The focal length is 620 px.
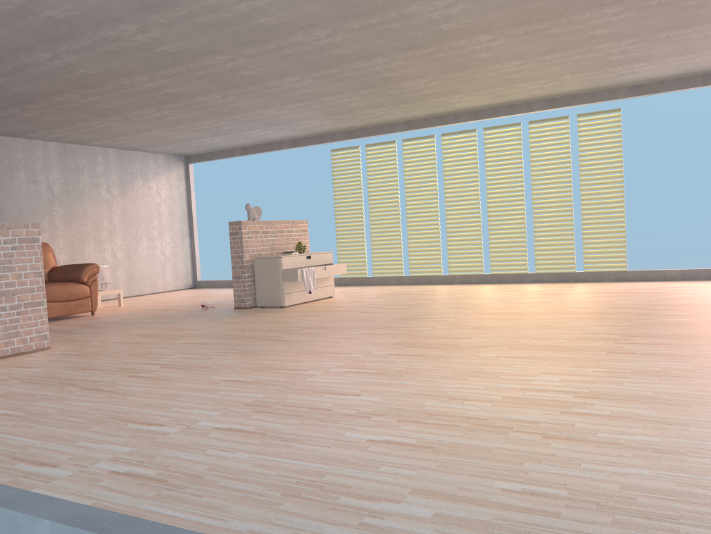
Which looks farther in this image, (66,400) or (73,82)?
(73,82)

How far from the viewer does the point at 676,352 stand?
363 cm

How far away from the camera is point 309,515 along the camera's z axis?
1782 millimetres

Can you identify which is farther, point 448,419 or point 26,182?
point 26,182

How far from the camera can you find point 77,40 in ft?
16.3

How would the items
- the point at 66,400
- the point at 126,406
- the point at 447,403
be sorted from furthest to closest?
the point at 66,400
the point at 126,406
the point at 447,403

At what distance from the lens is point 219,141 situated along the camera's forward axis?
10241 mm

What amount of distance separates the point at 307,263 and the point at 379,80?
2.38m

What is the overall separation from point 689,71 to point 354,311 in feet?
15.8

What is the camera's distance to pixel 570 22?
5.23 metres

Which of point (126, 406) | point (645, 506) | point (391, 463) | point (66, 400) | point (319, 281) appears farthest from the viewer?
point (319, 281)

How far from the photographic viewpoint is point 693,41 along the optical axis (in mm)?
6012

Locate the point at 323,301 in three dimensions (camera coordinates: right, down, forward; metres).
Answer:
(-0.40, 0.44, 7.80)

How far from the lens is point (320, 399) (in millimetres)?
3054

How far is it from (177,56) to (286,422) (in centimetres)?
401

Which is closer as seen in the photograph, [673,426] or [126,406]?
[673,426]

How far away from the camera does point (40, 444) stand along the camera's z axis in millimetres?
2613

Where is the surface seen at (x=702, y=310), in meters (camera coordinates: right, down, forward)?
(2.90, 0.36, 5.19)

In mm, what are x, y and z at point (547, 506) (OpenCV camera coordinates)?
(537, 669, 1746)

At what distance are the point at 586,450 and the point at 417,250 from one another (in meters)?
7.41

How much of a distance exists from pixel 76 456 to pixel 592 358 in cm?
272

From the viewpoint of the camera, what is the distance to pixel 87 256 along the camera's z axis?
32.1 feet

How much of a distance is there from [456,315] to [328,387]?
2739mm
